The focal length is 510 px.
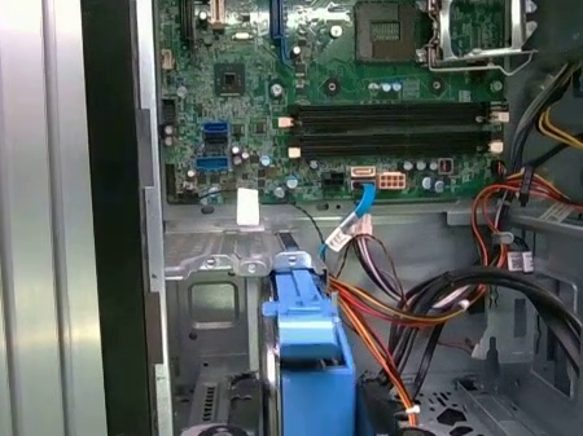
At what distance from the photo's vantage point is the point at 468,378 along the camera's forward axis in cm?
41.5

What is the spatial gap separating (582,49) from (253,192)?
0.731 ft

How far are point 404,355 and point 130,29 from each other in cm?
26.1

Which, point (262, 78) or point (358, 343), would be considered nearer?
point (262, 78)

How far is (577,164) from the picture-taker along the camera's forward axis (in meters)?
0.397

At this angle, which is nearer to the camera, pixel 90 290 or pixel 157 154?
pixel 157 154

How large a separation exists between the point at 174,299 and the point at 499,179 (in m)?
0.260

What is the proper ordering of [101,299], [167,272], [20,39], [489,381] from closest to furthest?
[101,299] < [167,272] < [20,39] < [489,381]

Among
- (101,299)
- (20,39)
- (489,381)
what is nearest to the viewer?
(101,299)

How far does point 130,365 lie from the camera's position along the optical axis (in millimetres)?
215

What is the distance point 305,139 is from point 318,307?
21.9cm

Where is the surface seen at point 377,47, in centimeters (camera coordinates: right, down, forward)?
(6.1, -12.2, 36.5)

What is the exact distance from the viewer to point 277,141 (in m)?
0.367

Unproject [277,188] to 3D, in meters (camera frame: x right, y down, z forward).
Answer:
(-0.010, -0.022, 0.370)

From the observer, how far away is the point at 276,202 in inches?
14.74

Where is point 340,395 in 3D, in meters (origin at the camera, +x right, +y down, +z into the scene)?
(0.013, 0.048, 0.140)

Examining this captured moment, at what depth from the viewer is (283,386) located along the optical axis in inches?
5.52

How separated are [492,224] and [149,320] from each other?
0.264 metres

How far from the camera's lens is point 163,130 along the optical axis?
13.94 inches

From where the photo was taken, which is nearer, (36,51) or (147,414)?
(147,414)

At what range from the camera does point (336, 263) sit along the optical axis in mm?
390

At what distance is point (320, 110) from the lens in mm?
362

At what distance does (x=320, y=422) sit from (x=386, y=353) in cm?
20.3
